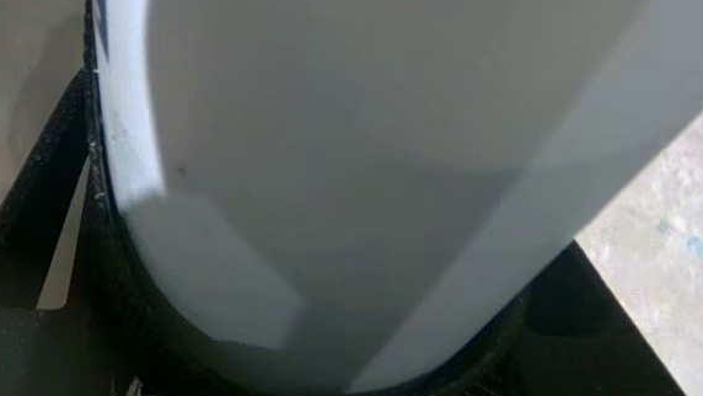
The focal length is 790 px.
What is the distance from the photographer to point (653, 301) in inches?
10.54

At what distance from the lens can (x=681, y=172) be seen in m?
0.278

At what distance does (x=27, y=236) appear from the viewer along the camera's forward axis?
0.273 ft

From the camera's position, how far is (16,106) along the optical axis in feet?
0.850

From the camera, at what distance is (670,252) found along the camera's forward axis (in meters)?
0.271

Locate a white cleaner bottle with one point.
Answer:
(386, 46)

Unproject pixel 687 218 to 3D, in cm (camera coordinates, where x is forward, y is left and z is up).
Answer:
(27.4, -10.3, -0.5)

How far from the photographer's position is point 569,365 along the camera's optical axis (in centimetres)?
8.5

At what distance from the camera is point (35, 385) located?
0.229ft

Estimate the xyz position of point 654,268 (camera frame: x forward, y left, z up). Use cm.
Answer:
(27.0, -9.2, -2.1)

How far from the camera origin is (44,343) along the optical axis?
0.241ft
